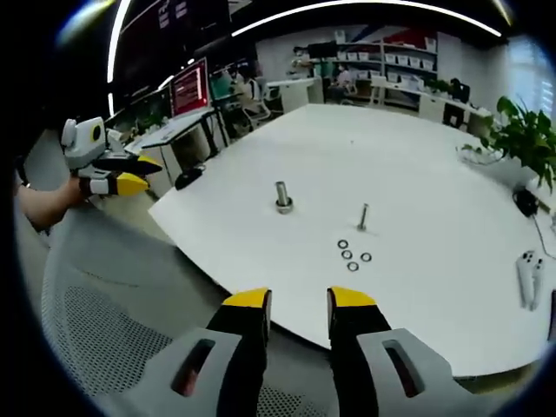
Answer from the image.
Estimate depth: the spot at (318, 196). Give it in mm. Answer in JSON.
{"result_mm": 412}
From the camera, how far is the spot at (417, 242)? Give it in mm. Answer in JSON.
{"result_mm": 281}
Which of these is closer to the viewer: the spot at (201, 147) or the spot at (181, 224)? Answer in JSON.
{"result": "spot at (181, 224)"}
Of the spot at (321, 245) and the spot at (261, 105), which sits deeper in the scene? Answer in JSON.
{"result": "spot at (261, 105)"}
